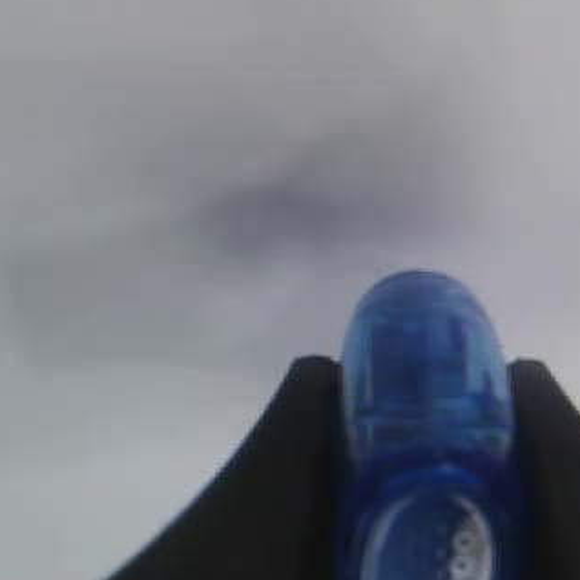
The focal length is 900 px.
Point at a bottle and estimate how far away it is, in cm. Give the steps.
Location: (429, 520)
Edges: (345, 459), (513, 463)
Size in pixels = sqrt((513 - 345)^2 + (463 - 459)^2) = 168 px
True size: about 1.7 cm
Distance = focal length * true size / size in pixels = 900 * 1.7 / 168 = 9.1 cm
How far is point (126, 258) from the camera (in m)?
0.124
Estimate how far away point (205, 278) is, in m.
0.127
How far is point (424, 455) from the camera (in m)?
0.088
